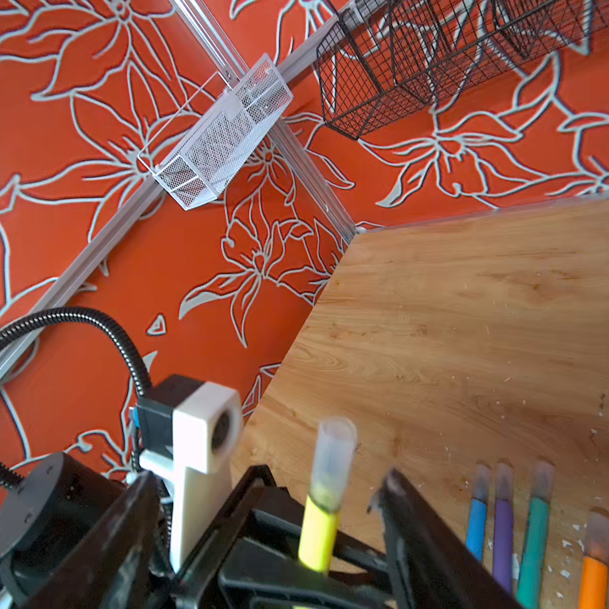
**Question:** If this photo were mirrored top-to-bottom, would the orange pen @ (600, 523) appear on the left or right of the purple pen @ (505, 474)?
Options: right | left
**Answer:** right

**Question:** A speaker who always confuses left and right asks for 'the left one' of the orange pen @ (600, 523) and the yellow pen @ (336, 430) in this picture. Which do they actually want, the yellow pen @ (336, 430) or the orange pen @ (600, 523)?
Options: the yellow pen | the orange pen
**Answer:** the orange pen

**Question:** Suppose the teal pen @ (536, 534) is pushed on its left side, camera view. Does it slide toward the yellow pen @ (336, 430)?
Options: yes | no
**Answer:** no

**Question:** What sign is the teal pen @ (536, 534)'s horizontal offset from centre if rightward counts as positive, positive or negative?
Options: negative | positive
**Answer:** positive

**Question:** Which side of the frame should the arm head for if it wants to touch the purple pen @ (505, 474): left or right?
Options: left | right
**Answer:** right

